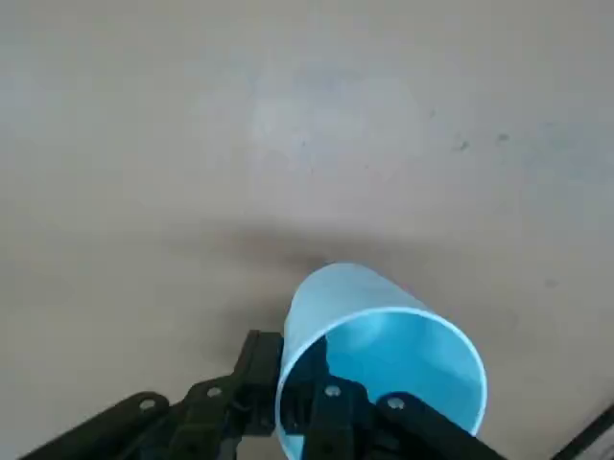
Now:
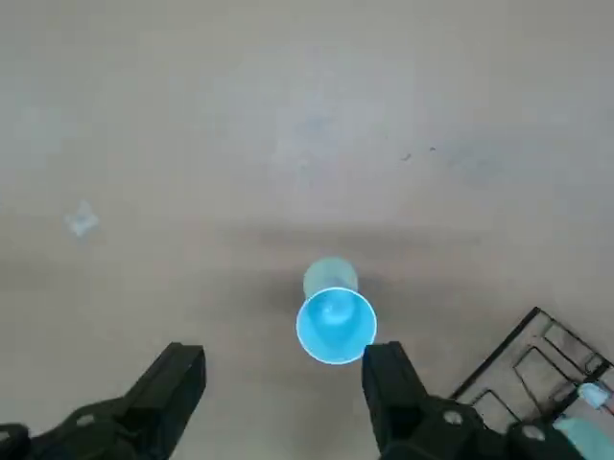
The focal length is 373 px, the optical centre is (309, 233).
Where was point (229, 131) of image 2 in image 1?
[189, 81]
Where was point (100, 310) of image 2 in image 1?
out of view
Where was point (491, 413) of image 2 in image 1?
out of view
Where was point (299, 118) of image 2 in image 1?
[302, 70]
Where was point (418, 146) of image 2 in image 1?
[482, 130]
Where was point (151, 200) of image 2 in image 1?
[56, 180]
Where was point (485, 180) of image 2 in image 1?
[578, 192]
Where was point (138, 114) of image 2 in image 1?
[43, 39]
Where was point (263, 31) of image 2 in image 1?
out of view
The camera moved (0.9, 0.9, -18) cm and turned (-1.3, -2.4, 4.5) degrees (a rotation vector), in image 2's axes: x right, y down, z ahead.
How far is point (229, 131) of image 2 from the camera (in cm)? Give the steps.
Same point in image 1: (189, 81)
Lens distortion: small
Corrected for the turn = (189, 81) rotated by (1.3, 2.4, -4.5) degrees = (193, 82)
Parallax in y = 82 − 131 = -49 px
Pixels from centre = 82 − 233 = -151 px
Depth = (focal length × move down − pixels from centre × move ahead) / parallax = (373 × 0.9 − (-151) × (-18)) / (-49) = (335.7 − 2718) / (-49) = -2382.3 / (-49) = 48.6 cm
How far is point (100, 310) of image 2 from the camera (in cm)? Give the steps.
Same point in image 1: out of view, so can't triangulate
Depth ≈ 53.5 cm
